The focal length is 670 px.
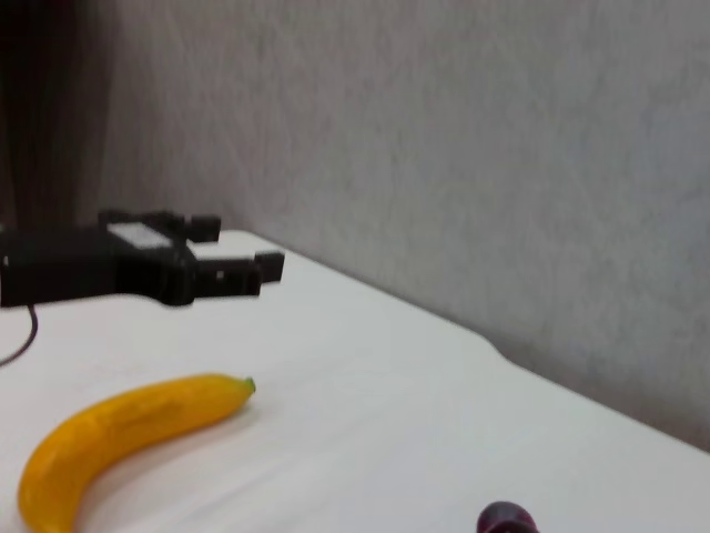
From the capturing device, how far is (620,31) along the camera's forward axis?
1.758 feet

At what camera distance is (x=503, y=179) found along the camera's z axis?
639mm

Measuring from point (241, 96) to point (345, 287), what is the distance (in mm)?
313

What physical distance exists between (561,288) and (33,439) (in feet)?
1.479

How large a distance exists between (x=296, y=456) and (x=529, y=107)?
362 millimetres

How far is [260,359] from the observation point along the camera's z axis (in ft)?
1.992

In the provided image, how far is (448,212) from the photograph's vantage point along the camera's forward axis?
2.272ft

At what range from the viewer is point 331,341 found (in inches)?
25.56

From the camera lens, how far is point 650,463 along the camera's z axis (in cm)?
51.1

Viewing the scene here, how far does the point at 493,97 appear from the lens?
62.8 centimetres

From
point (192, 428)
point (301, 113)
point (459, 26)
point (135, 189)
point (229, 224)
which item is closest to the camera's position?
point (192, 428)

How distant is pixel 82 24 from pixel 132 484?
991mm

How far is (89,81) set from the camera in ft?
3.952

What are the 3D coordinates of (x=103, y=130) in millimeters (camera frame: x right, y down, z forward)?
(-459, -244, 1203)

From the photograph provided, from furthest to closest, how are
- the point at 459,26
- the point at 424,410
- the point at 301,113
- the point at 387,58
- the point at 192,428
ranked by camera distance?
1. the point at 301,113
2. the point at 387,58
3. the point at 459,26
4. the point at 424,410
5. the point at 192,428

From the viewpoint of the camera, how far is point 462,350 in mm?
652

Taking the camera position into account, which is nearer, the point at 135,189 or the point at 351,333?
the point at 351,333

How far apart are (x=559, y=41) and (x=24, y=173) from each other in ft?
4.362

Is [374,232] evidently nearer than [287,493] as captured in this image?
No

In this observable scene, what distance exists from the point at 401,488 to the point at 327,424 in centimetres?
8.6

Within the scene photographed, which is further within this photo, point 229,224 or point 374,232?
point 229,224

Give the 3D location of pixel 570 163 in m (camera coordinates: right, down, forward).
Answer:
(0.181, -0.091, 0.588)

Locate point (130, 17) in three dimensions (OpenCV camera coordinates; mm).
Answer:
(-364, -394, 1065)
